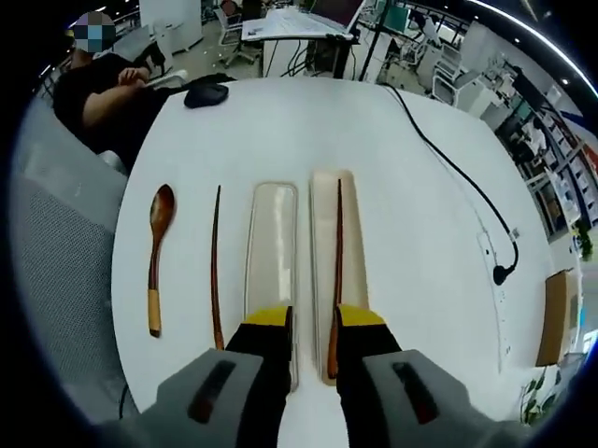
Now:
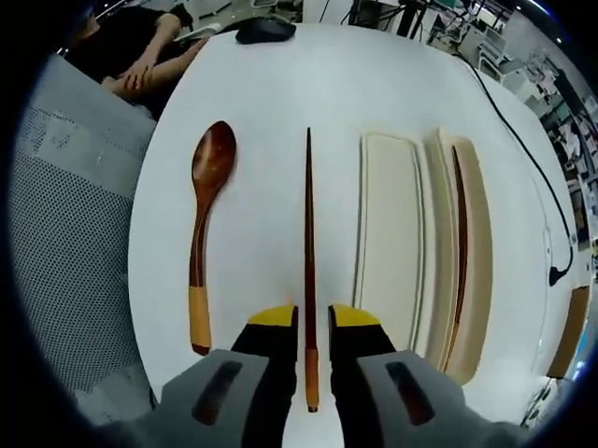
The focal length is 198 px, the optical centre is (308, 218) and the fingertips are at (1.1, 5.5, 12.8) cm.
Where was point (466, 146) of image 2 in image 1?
[348, 178]
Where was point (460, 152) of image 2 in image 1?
[343, 184]
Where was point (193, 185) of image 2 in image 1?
[151, 226]
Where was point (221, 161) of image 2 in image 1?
[165, 212]
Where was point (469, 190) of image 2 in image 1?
[346, 215]
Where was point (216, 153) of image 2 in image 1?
[162, 206]
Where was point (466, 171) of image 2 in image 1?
[345, 199]
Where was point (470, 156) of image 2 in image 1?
[350, 186]
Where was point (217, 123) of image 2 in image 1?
[163, 186]
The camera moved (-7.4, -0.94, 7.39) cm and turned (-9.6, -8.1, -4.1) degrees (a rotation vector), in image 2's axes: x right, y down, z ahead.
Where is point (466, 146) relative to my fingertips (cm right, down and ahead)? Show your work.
Same point in image 1: (348, 178)
Lens distortion: too large to triangulate
Estimated depth: about 14.3 cm
Right of the camera: about 16.1 cm
Down from the camera: about -7.4 cm
Offset = (right, down, depth) - fingertips = (16.1, -7.4, 14.3) - (1.1, 5.5, 12.8) = (15.0, -12.9, 1.5) cm
Would closing now pinch that exact spot? no
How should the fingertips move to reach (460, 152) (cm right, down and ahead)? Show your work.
Same point in image 1: (343, 184)
Lens distortion: too large to triangulate
Estimated depth: about 15.0 cm
Right of the camera: about 15.5 cm
Down from the camera: about -6.8 cm
Offset = (right, down, depth) - fingertips = (15.5, -6.8, 15.0) - (1.1, 5.5, 12.8) = (14.4, -12.3, 2.2) cm
Would closing now pinch that exact spot? no
